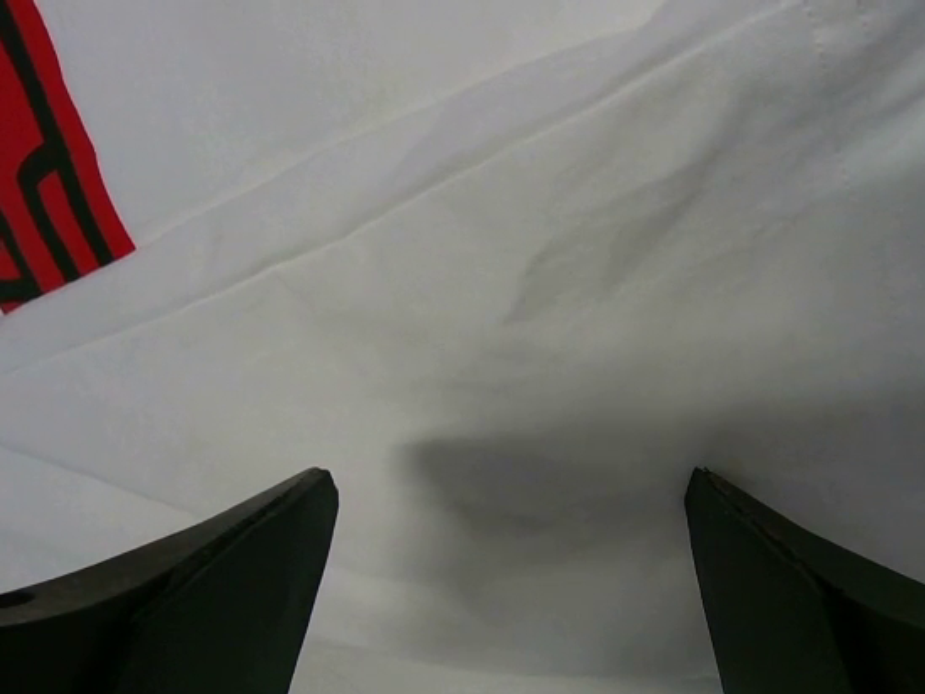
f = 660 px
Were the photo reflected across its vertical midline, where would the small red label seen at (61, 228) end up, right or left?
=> right
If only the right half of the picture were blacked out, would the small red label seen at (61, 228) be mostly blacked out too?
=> no
